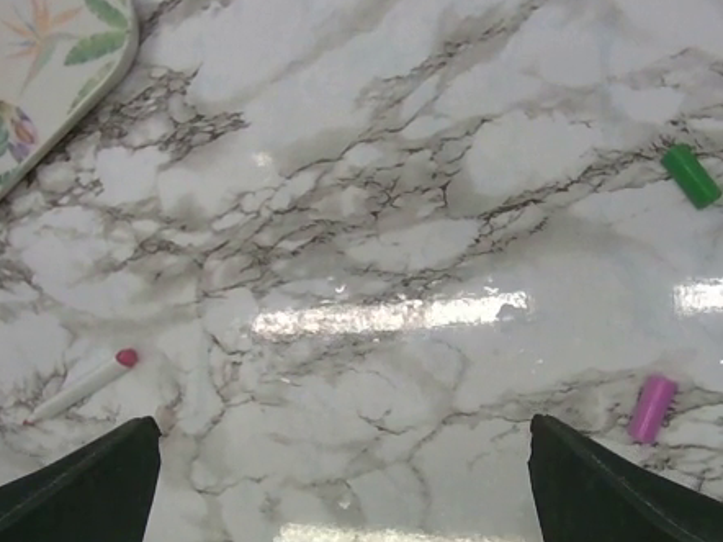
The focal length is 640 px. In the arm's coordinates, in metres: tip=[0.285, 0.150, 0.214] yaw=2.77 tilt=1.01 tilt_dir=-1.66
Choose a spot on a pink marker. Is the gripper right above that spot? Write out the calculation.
Pink marker: at (660, 390)
Where the gripper would land: (517, 413)
Error right in the picture ~ 0.068 m
Error up in the picture ~ 0.010 m
Picture right, in the arm's axes = (cos(yaw), sin(yaw)) = (cos(2.77), sin(2.77)) = (-0.932, 0.363)
Picture up, in the arm's axes = (-sin(yaw), cos(yaw)) = (-0.363, -0.932)
Move = error right * picture right + error up * picture up = 0.068 * (-0.932, 0.363) + 0.010 * (-0.363, -0.932) = (-0.067, 0.015) m
Goal = tip + move = (0.285, 0.150) + (-0.067, 0.015) = (0.218, 0.165) m
Distance to move = sqrt((-0.067)**2 + 0.015**2) = 0.069 m
Lined up (within 0.02 m)? 0.069 >= 0.02, so no
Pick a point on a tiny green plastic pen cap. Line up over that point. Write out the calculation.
Tiny green plastic pen cap: at (681, 164)
Where the gripper would land: (517, 413)
Error right in the picture ~ 0.081 m
Error up in the picture ~ 0.114 m
Picture right, in the arm's axes = (cos(yaw), sin(yaw)) = (cos(2.77), sin(2.77)) = (-0.932, 0.363)
Picture up, in the arm's axes = (-sin(yaw), cos(yaw)) = (-0.363, -0.932)
Move = error right * picture right + error up * picture up = 0.081 * (-0.932, 0.363) + 0.114 * (-0.363, -0.932) = (-0.117, -0.077) m
Goal = tip + move = (0.285, 0.150) + (-0.117, -0.077) = (0.168, 0.073) m
Distance to move = sqrt((-0.117)**2 + (-0.077)**2) = 0.140 m
Lined up to begin with (within 0.02 m)? 0.140 >= 0.02, so no
